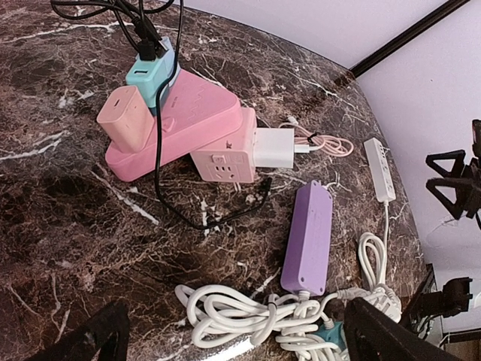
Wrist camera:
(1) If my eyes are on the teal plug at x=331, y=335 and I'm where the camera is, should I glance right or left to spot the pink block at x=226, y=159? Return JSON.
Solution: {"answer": "left"}
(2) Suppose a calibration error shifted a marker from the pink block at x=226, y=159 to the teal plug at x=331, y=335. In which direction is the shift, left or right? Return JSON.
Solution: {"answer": "right"}
